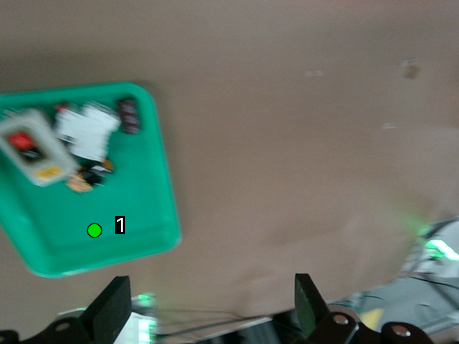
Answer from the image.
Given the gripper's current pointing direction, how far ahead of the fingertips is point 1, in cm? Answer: 34.8 cm
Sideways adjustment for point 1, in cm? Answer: 24.8 cm left
